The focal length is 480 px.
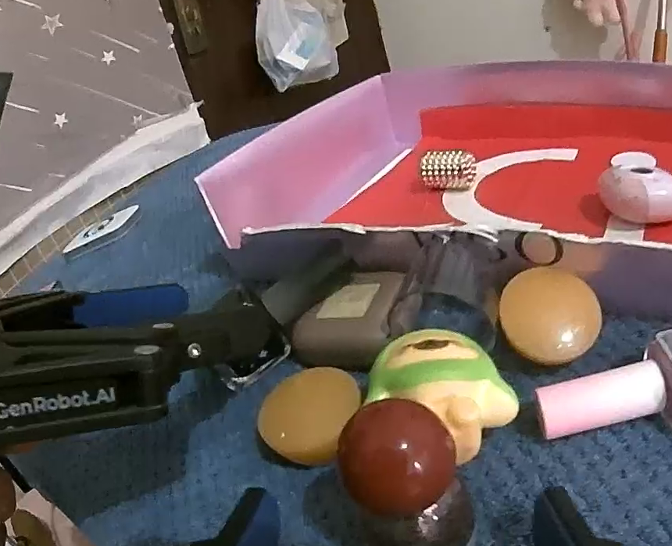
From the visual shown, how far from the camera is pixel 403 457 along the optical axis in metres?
0.090

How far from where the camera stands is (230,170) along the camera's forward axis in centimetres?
27.6

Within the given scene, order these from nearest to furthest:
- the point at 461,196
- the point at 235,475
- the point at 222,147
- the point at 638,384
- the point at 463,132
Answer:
the point at 638,384 < the point at 235,475 < the point at 461,196 < the point at 463,132 < the point at 222,147

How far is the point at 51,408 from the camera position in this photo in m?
0.106

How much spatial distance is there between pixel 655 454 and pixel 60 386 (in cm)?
17.2

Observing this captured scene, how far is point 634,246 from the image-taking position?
0.466 ft

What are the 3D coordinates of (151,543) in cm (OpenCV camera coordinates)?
(-7.2, 9.4, 14.7)

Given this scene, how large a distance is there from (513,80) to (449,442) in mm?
330

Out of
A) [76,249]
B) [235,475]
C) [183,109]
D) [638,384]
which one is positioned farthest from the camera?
[183,109]

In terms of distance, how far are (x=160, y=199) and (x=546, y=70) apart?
17.25 inches

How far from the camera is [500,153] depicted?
0.341m

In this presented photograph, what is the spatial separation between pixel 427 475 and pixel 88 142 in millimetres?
817

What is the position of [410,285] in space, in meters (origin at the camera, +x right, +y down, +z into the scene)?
(0.031, 0.005, 0.199)

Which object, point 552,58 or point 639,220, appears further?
point 552,58

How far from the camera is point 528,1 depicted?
1160mm

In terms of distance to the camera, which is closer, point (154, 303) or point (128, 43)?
point (154, 303)

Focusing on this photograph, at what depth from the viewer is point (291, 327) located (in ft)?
0.667

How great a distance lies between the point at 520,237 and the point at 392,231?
0.170ft

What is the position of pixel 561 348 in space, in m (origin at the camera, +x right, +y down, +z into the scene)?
(0.076, 0.024, 0.149)

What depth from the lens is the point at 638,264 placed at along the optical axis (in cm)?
14.6

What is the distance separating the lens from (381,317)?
0.184 m

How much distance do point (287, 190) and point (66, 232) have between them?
1.866 feet
